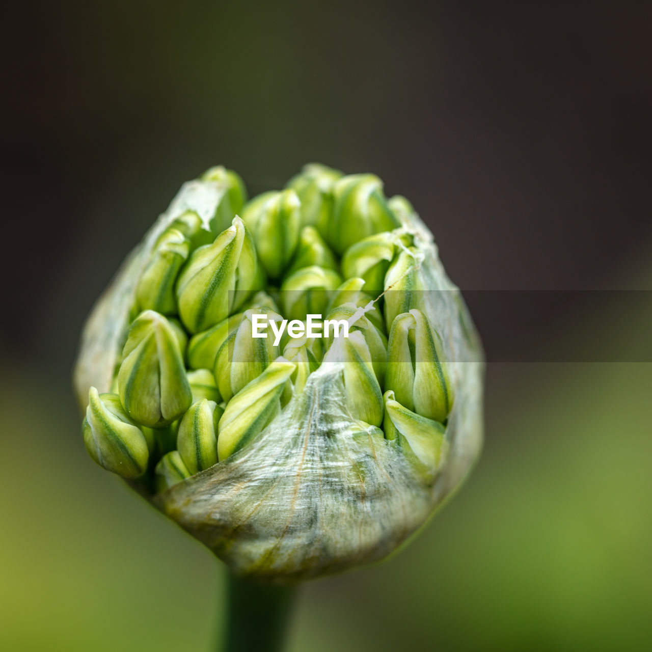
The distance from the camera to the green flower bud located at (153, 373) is 7.1 cm.
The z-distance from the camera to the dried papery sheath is 7.1 cm.
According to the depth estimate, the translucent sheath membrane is 7.2 cm from the camera.
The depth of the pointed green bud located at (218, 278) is 7.5 cm.
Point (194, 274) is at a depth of 7.6 cm.
